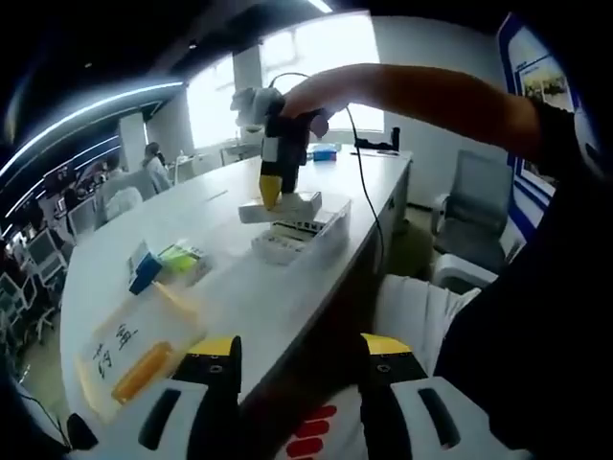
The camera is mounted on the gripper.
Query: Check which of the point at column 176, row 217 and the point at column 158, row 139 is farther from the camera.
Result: point at column 158, row 139
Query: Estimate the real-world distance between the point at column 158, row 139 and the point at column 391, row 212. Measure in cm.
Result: 531.5
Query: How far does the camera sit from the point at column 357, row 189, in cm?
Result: 62.2
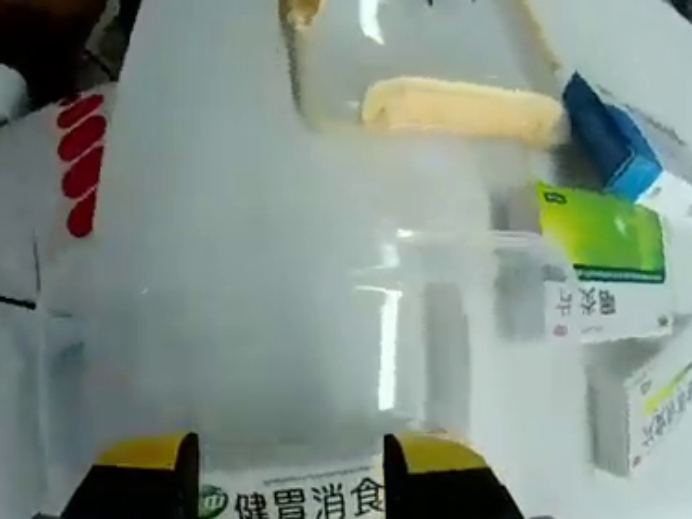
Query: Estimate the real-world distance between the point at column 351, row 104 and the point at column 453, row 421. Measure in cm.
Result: 16.2
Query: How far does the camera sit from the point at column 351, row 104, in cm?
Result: 18.5
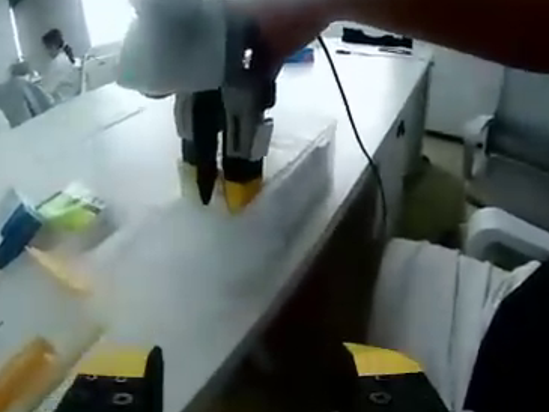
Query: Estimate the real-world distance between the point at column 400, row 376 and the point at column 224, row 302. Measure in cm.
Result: 18.1
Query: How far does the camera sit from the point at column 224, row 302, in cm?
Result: 24.4
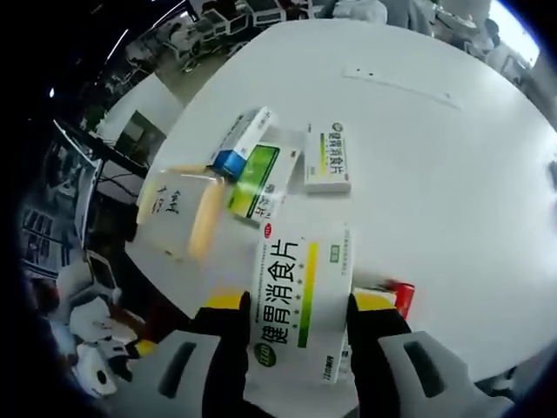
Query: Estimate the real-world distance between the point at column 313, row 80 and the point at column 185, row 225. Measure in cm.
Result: 40.7
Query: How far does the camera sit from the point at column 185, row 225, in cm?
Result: 29.1
